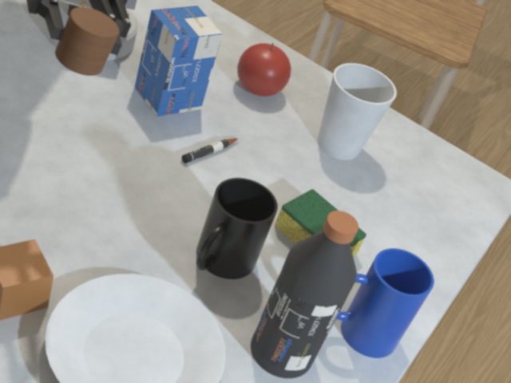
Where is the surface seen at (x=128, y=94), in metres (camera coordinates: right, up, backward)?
(-0.172, 0.131, -1.175)

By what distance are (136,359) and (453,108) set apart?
2.39m

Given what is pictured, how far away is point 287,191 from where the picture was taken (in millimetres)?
1117

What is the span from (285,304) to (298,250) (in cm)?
5.6

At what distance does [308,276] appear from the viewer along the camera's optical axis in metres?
0.81

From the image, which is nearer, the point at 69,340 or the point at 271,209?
the point at 69,340

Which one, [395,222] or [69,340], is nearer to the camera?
[69,340]

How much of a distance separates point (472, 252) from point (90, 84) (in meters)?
0.55

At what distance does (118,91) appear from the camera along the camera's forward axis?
1175mm

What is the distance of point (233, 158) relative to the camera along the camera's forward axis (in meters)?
1.14

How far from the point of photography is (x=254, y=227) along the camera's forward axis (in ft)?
3.04

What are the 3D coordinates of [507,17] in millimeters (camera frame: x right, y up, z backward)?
(1078, 746, -3723)

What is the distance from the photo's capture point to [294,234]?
104.2 cm

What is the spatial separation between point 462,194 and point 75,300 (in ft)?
1.93

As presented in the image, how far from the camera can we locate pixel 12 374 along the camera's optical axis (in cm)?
81.8

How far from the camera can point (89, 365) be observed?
0.84 meters

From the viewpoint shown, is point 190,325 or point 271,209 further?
point 271,209
